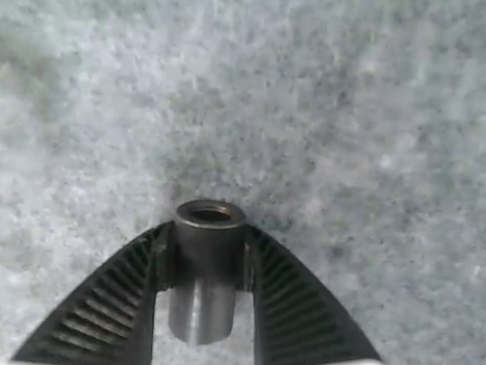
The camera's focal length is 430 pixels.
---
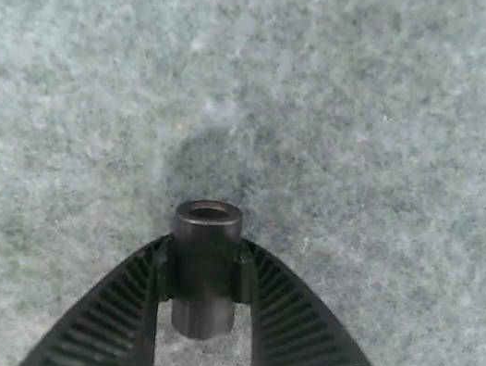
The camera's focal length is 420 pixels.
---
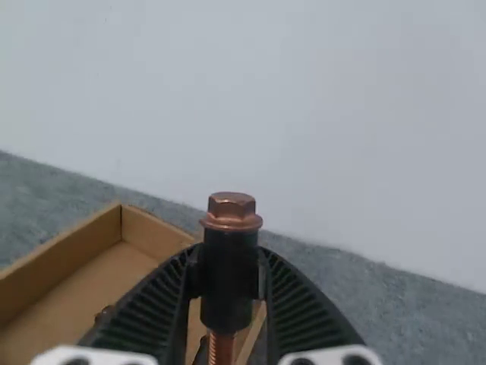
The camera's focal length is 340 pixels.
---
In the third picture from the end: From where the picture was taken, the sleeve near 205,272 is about 11 cm away.
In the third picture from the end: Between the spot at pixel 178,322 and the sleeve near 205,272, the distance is 2 cm.
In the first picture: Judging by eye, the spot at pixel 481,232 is 12 cm from the camera.
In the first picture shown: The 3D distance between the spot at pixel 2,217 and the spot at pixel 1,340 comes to 4 cm.
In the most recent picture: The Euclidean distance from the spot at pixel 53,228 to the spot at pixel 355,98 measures 29 cm.
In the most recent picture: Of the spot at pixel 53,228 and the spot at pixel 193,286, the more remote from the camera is the spot at pixel 53,228.
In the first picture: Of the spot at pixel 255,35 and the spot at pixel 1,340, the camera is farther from the spot at pixel 1,340.
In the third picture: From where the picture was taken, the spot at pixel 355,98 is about 30 cm away.
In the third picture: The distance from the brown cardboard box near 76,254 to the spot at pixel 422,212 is 33 cm.
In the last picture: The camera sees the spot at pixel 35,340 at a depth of 22 cm.
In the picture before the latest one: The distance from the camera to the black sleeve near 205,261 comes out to 11 cm.
